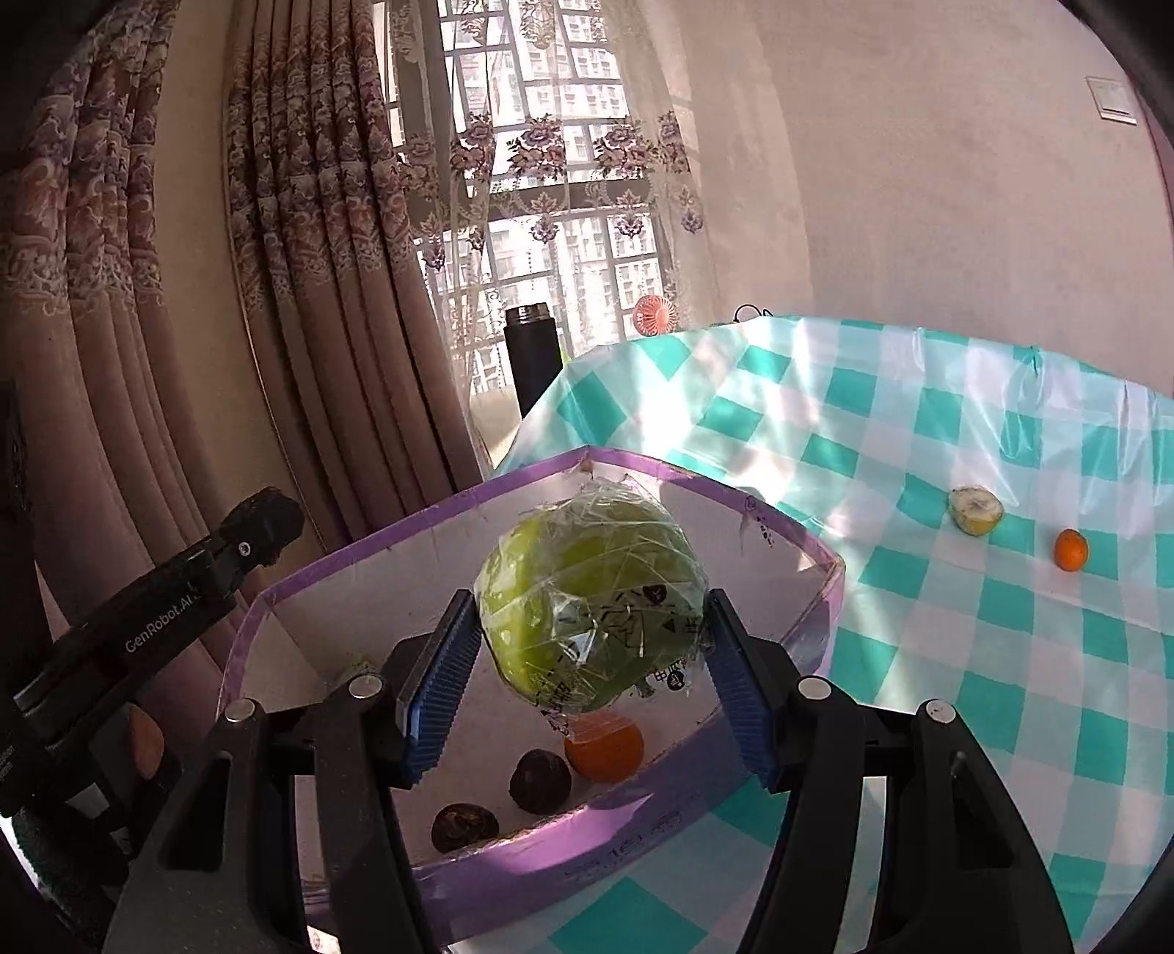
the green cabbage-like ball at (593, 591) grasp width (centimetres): 5.4
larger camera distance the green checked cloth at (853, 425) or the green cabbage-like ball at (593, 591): green checked cloth
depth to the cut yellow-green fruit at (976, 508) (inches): 12.6
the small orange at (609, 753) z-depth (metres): 0.217
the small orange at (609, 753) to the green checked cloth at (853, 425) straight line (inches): 16.7
